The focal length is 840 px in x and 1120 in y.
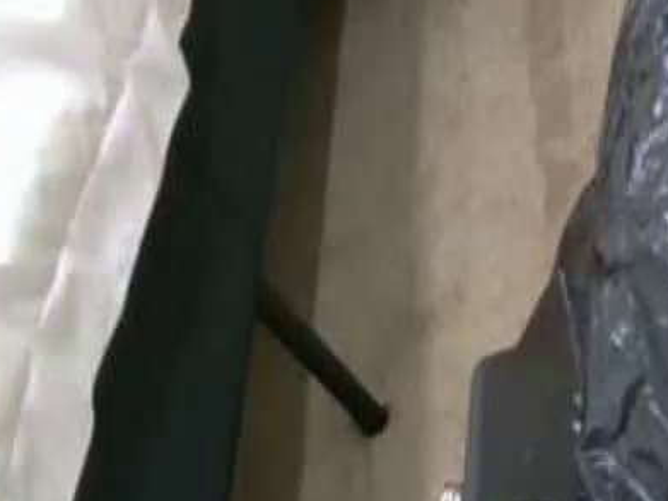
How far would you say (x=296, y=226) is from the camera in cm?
112.5

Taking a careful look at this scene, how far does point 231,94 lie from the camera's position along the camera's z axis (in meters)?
0.764

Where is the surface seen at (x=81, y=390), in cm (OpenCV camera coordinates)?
(-12.4, 5.4, 45.5)

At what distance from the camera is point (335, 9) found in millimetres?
1380

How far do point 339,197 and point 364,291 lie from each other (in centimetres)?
16.5

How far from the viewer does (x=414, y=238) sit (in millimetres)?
944

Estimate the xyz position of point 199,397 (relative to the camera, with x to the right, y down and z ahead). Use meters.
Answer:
(-0.087, 0.075, 0.590)

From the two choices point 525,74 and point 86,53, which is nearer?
point 86,53

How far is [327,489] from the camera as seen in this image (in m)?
0.829

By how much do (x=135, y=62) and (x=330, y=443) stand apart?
15.72 inches

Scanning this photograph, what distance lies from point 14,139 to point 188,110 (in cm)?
25.6

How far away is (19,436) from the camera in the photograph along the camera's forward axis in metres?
0.405

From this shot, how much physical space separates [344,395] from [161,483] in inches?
11.45

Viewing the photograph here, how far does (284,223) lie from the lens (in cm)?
114.8

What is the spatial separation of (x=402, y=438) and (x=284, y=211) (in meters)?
0.426

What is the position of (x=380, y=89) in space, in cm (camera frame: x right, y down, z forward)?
(6.6, -16.3, 115.9)

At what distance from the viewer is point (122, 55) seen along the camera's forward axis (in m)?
0.546

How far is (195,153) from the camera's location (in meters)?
0.689

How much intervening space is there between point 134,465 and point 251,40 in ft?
1.289
